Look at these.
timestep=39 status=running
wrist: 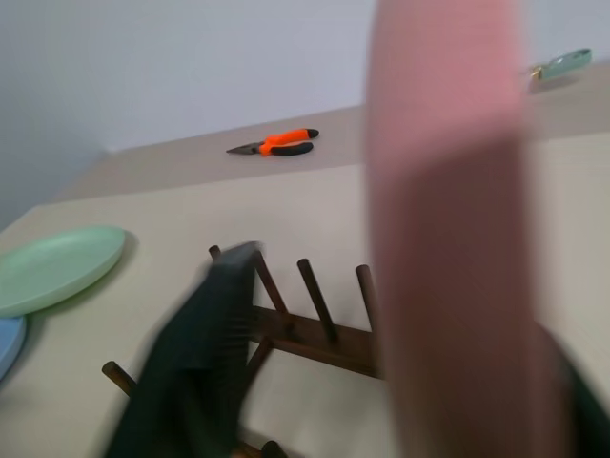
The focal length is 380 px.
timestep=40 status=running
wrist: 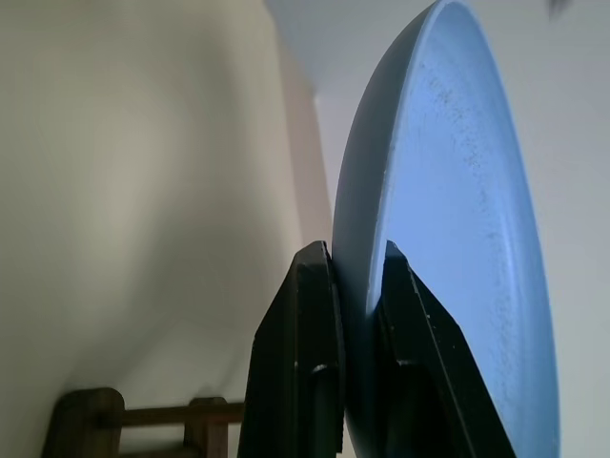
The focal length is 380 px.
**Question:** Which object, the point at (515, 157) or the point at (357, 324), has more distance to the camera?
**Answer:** the point at (515, 157)

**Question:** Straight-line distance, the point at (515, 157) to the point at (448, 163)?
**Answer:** 0.065 metres

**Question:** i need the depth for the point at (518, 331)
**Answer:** 0.207 metres

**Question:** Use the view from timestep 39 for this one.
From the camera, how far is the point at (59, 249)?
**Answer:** 0.501 metres

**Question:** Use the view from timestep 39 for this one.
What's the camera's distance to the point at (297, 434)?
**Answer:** 0.237 metres

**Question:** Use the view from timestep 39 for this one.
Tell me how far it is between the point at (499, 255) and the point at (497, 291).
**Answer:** 0.010 metres

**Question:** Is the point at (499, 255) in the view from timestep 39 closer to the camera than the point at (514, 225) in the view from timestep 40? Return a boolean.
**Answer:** true

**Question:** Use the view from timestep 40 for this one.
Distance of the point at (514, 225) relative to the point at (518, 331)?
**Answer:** 0.059 metres

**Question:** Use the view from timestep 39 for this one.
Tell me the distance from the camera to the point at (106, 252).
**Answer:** 0.471 metres

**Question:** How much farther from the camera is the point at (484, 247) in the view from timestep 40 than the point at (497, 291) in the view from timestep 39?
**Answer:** 0.118 metres

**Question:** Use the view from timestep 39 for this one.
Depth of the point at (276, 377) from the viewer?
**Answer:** 0.275 metres

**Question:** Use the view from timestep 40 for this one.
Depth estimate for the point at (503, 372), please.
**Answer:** 0.192 metres

